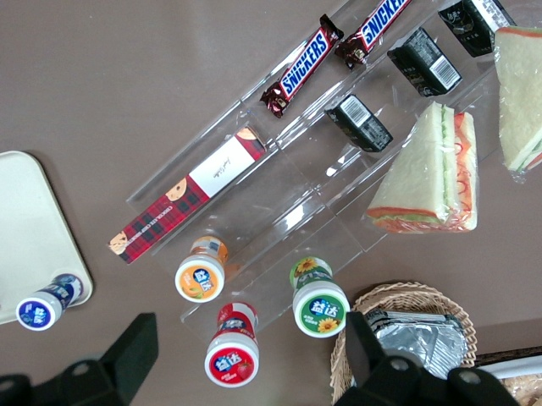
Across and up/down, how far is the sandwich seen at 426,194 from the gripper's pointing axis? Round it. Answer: Go 14 cm to the right and 4 cm up.
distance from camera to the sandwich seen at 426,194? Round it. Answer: I'd estimate 28 cm.
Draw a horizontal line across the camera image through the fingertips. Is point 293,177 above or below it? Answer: Point 293,177 appears above the fingertips in the camera image.
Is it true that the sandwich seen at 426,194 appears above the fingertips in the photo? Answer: Yes.
